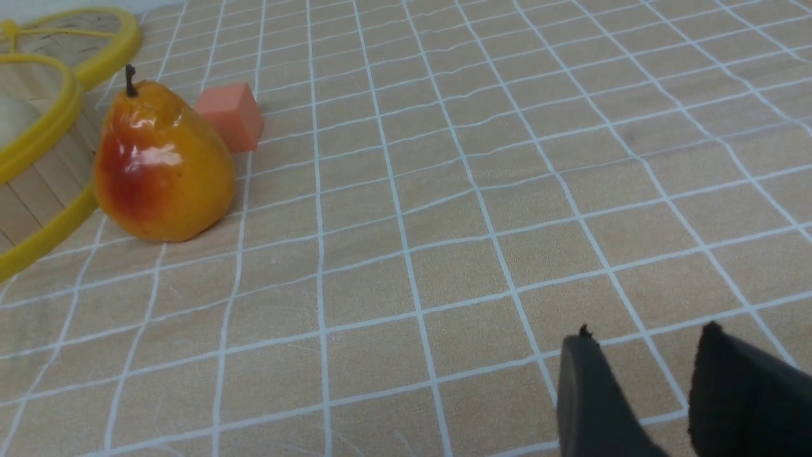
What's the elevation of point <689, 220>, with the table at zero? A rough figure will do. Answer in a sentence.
Measured up from the table, point <689, 220> is at 0 cm.
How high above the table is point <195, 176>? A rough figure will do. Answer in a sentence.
Point <195, 176> is 4 cm above the table.
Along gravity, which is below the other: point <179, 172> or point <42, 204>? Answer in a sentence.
Of point <179, 172> and point <42, 204>, point <42, 204> is lower.
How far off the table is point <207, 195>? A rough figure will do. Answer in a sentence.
Point <207, 195> is 3 cm above the table.
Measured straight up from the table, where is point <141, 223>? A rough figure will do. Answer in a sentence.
Measured up from the table, point <141, 223> is at 3 cm.
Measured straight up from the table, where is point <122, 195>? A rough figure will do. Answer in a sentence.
Relative to the table, the height of point <122, 195> is 5 cm.
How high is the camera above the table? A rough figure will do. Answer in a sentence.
The camera is 21 cm above the table.
